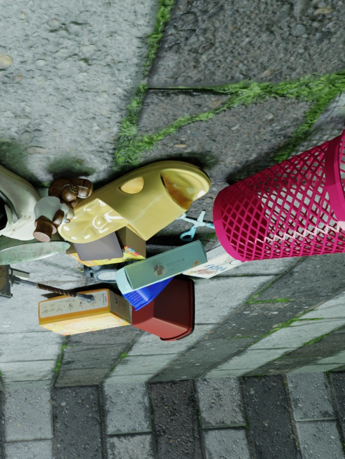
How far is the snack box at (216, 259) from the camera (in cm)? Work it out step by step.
Opposite edges: (182, 273), (242, 262)
Physical size ≈ 13.5 cm
Size in the image = √((242 − 182)² + (273 − 262)²) = 61 px
Focal length ≈ 590 px
Depth = focal length × physical size / size in the image = 590 × 13.5 / 61 = 130.6 cm
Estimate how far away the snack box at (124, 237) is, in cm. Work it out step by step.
Opposite edges: (66, 253), (145, 241)
Physical size ≈ 15.2 cm
Size in the image = √((145 − 66)² + (253 − 241)²) = 80 px
Depth = focal length × physical size / size in the image = 590 × 15.2 / 80 = 112.1 cm
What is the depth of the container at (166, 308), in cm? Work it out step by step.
Opposite edges: (175, 276), (174, 340)
Physical size ≈ 15.4 cm
Size in the image = √((175 − 174)² + (340 − 276)²) = 64 px
Depth = focal length × physical size / size in the image = 590 × 15.4 / 64 = 142.0 cm
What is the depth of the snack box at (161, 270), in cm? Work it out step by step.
Opposite edges: (117, 282), (205, 251)
Physical size ≈ 18.6 cm
Size in the image = √((205 − 117)² + (282 − 251)²) = 93 px
Depth = focal length × physical size / size in the image = 590 × 18.6 / 93 = 118.0 cm
